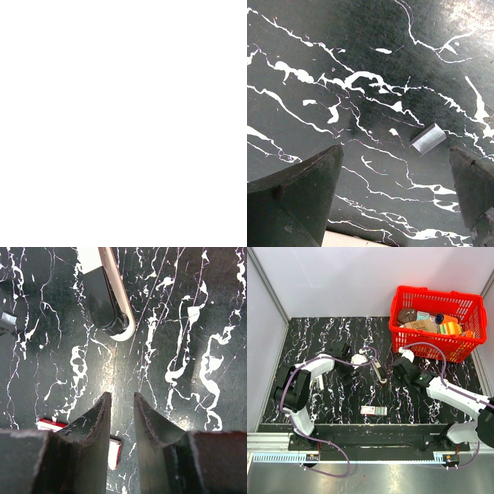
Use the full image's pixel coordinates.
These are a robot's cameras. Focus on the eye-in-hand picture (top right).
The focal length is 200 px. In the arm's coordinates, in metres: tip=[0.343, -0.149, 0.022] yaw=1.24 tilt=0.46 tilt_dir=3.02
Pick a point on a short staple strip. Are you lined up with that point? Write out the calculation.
Short staple strip: at (427, 139)
Going straight down, the gripper lands at: (396, 143)
Error right in the picture: about 0.024 m
Error up in the picture: about 0.005 m
Picture right, in the arm's axes = (cos(yaw), sin(yaw)) = (cos(1.24), sin(1.24)) = (0.325, 0.946)
Picture up, in the arm's axes = (-sin(yaw), cos(yaw)) = (-0.946, 0.325)
Move = error right * picture right + error up * picture up = 0.024 * (0.325, 0.946) + 0.005 * (-0.946, 0.325) = (0.003, 0.024) m
New position = tip + move = (0.343, -0.149) + (0.003, 0.024) = (0.346, -0.125) m
Distance to move = sqrt(0.003^2 + 0.024^2) = 0.024 m
Lined up (within 0.02 m)? 0.024 >= 0.02, so no
